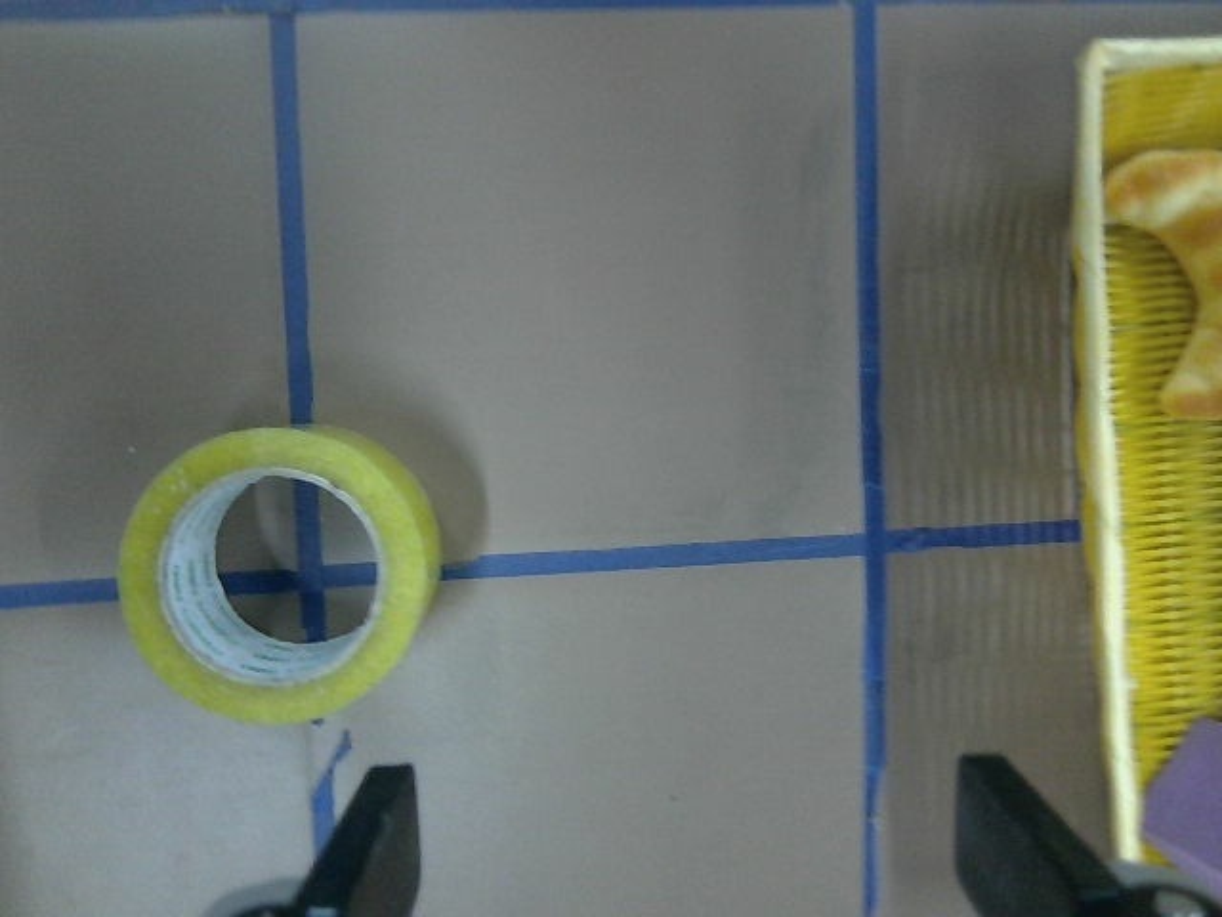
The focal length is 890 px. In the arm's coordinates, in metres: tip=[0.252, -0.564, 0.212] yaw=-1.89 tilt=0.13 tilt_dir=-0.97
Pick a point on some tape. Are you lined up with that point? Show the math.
Tape: at (252, 677)
Where the gripper would land: (607, 594)
Error right in the image ≈ -0.136 m
Error up in the image ≈ -0.021 m
Image right, in the arm's axes = (cos(yaw), sin(yaw)) = (cos(-1.89), sin(-1.89)) = (-0.314, -0.949)
Image up, in the arm's axes = (-sin(yaw), cos(yaw)) = (0.949, -0.314)
Move = error right * image right + error up * image up = -0.136 * (-0.314, -0.949) + (-0.021) * (0.949, -0.314) = (0.023, 0.136) m
Target = tip + move = (0.252, -0.564) + (0.023, 0.136) = (0.275, -0.428) m
Distance to move = sqrt(0.023^2 + 0.136^2) = 0.138 m
Lined up (within 0.02 m)? 0.138 >= 0.02, so no
